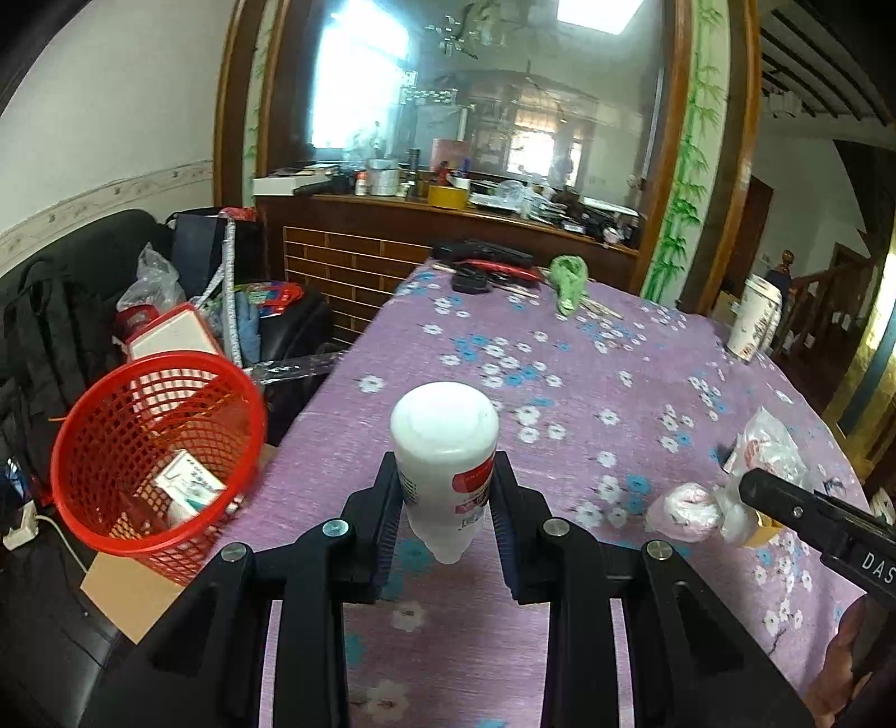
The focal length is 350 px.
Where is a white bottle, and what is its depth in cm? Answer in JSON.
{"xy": [443, 425], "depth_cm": 8.8}
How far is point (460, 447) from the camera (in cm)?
8.3
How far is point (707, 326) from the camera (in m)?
0.661
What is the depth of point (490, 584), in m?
0.183
